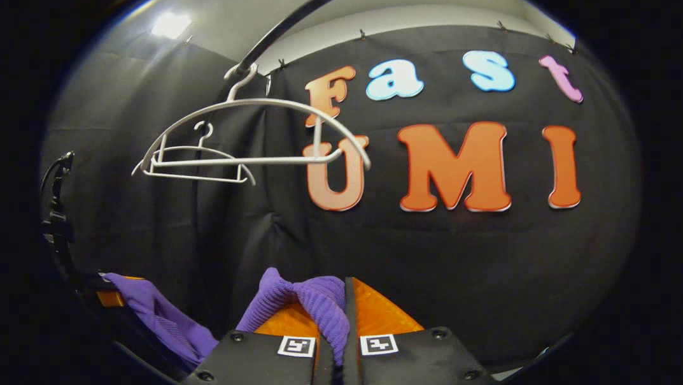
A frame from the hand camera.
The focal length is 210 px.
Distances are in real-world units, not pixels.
distance the spot at pixel 310,223 to the spot at pixel 435,71: 1.00 meters
distance the spot at pixel 261,307 to the spot at pixel 347,314: 0.05 meters
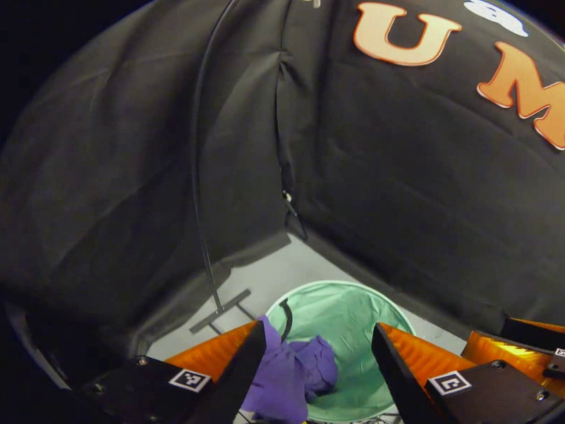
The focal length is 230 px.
distance the spot at pixel 228,225 to the spot at pixel 475,281: 0.77 meters
distance the spot at pixel 307,82 to the spot at pixel 454,305: 0.92 meters
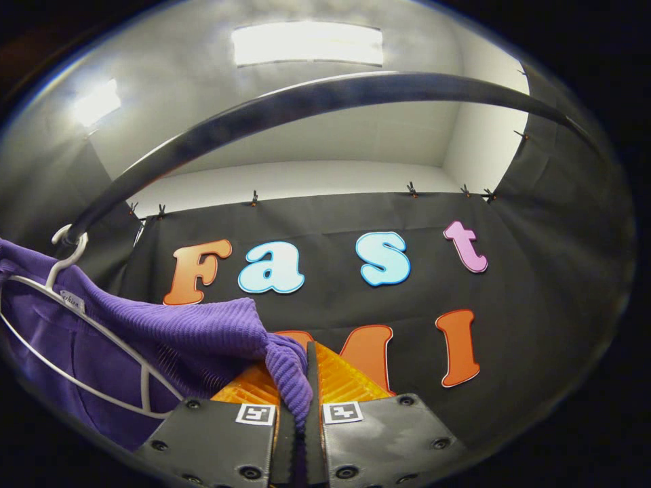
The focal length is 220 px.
distance the spot at pixel 408,282 to the spot at pixel 468,207: 0.60 meters
distance the spot at pixel 468,322 to the spot at pixel 274,307: 0.67 meters
